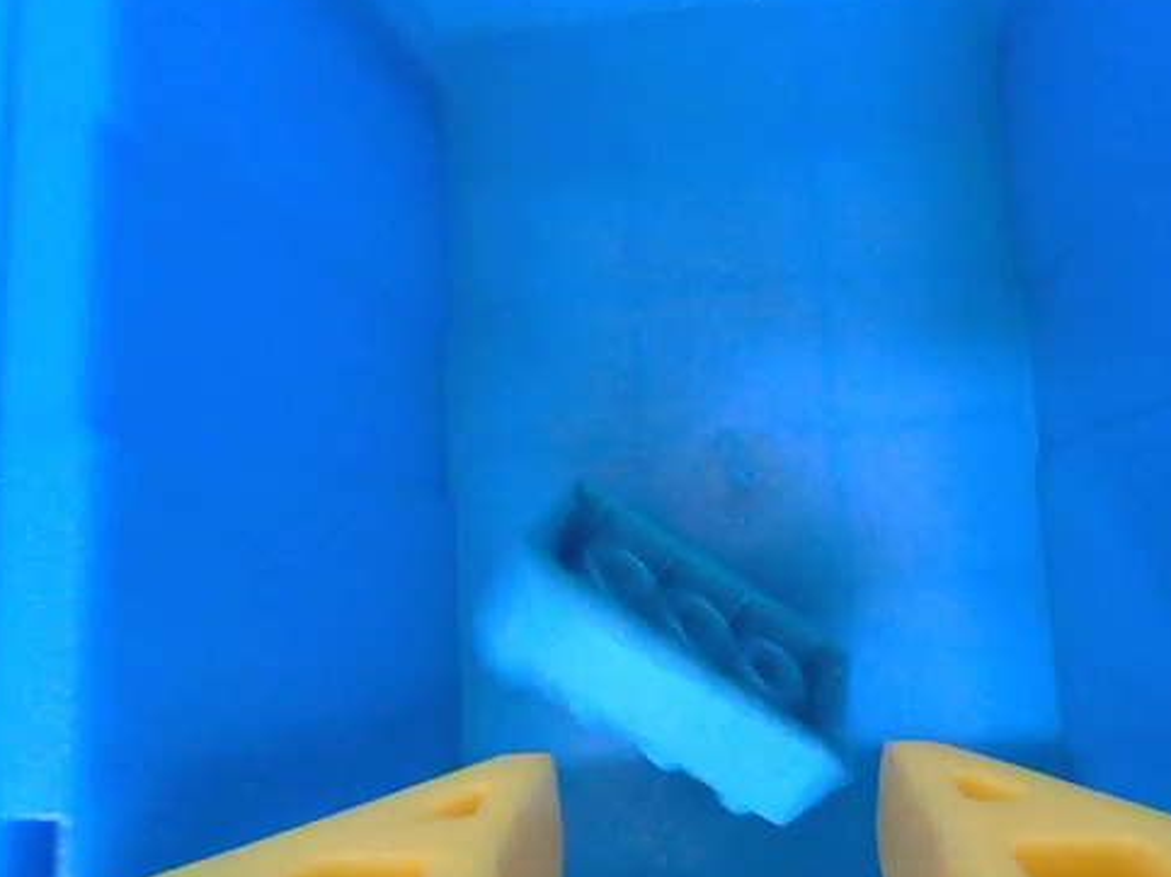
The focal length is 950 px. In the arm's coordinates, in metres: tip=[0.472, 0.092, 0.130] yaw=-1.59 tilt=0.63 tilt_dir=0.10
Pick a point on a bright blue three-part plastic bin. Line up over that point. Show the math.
Bright blue three-part plastic bin: pixel (966, 233)
Spot straight below the gripper: (751, 726)
Gap right in the image ≈ 0.047 m
Gap up in the image ≈ 0.098 m
Image right, in the arm's axes = (cos(yaw), sin(yaw)) = (cos(-1.59), sin(-1.59)) = (-0.019, -1.000)
Image up, in the arm's axes = (-sin(yaw), cos(yaw)) = (1.000, -0.019)
Move = gap right × image right + gap up × image up = 0.047 × (-0.019, -1.000) + 0.098 × (1.000, -0.019) = (0.097, -0.049) m
Target = tip + move = (0.472, 0.092) + (0.097, -0.049) = (0.569, 0.043) m
Length of the move = √(0.097² + (-0.049)²) = 0.109 m
Lined up before moving (within 0.02 m)? 0.109 ≥ 0.02, so no
